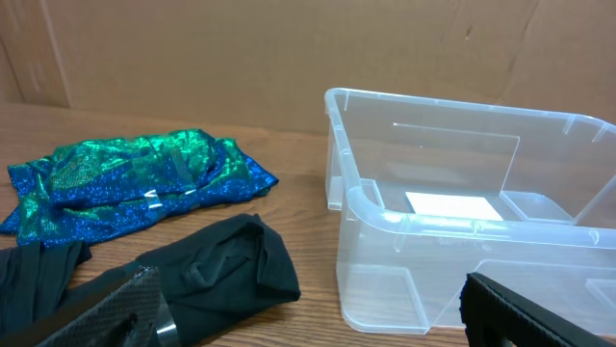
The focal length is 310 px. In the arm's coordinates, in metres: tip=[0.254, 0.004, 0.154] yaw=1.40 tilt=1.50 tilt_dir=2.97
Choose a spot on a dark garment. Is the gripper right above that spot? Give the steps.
Dark garment: at (37, 269)
Where the gripper would land: below the image
Gap right in the image ≈ -0.207 m
Gap up in the image ≈ 0.114 m
Image right, in the arm's axes = (cos(yaw), sin(yaw)) = (cos(1.40), sin(1.40)) = (0.170, 0.985)
Image up, in the arm's axes = (-sin(yaw), cos(yaw)) = (-0.985, 0.170)
Move = gap right × image right + gap up × image up = -0.207 × (0.170, 0.985) + 0.114 × (-0.985, 0.170) = (-0.147, -0.185) m
New position = tip + move = (0.254, 0.004) + (-0.147, -0.185) = (0.107, -0.181) m
Distance to move = √((-0.147)² + (-0.185)²) = 0.236 m
Lined up (within 0.02 m)? 0.236 ≥ 0.02, so no
